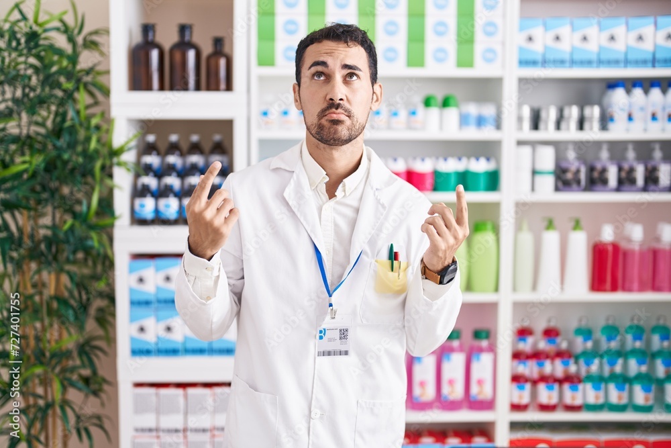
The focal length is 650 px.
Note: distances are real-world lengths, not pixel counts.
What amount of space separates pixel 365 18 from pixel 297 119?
0.52 metres

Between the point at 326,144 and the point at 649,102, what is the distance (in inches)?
78.1

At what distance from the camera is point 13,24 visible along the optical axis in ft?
8.63

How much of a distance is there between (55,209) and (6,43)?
27.4 inches

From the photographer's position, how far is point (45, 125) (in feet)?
8.92

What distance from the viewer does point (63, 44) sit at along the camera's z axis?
310 centimetres

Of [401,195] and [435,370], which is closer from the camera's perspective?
[401,195]

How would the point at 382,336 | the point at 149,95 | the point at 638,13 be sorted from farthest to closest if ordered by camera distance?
the point at 638,13 → the point at 149,95 → the point at 382,336

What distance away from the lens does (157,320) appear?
109 inches

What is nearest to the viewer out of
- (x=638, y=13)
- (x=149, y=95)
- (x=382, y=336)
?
(x=382, y=336)

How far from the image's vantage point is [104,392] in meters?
3.07

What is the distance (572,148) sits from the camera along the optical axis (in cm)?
312

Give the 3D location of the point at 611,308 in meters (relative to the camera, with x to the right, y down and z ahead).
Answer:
(1.38, 0.42, 3.27)

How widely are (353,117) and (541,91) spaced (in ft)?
6.21

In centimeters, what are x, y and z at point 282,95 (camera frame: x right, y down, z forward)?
(-24, -59, 303)

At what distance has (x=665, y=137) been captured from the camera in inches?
114

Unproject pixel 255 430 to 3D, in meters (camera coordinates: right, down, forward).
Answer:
(-0.20, 0.51, 1.63)

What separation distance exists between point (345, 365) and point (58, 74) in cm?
182

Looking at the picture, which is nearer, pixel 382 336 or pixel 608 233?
pixel 382 336

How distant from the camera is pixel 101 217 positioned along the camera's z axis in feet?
10.0

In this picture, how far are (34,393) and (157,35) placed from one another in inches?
66.5

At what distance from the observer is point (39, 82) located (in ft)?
8.84
